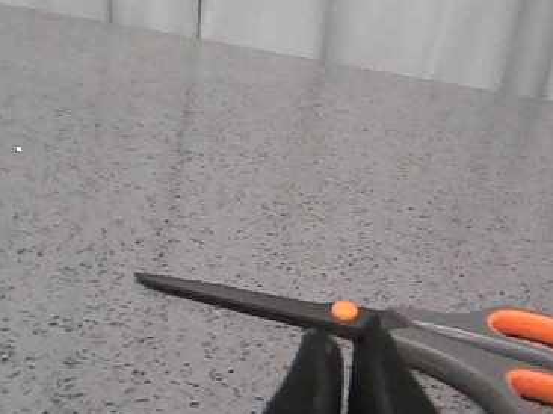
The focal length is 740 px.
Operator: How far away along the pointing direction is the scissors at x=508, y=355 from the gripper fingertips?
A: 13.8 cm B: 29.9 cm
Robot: A
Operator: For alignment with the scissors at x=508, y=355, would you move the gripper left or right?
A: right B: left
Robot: A
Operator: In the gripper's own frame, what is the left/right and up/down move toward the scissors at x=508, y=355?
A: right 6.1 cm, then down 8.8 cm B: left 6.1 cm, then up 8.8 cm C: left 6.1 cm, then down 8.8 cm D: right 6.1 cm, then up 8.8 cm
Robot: A
